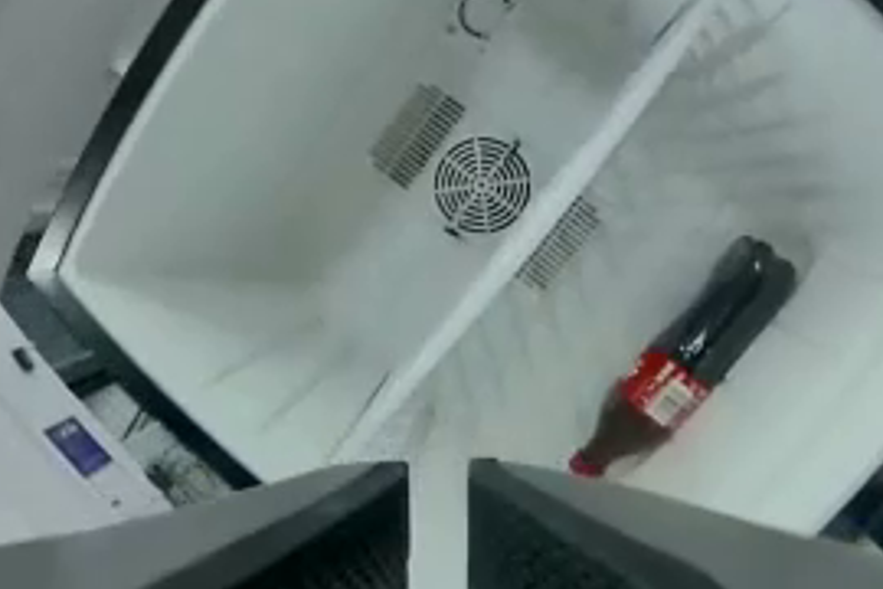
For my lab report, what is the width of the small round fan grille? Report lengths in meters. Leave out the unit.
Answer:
0.081
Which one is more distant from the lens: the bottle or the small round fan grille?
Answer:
small round fan grille
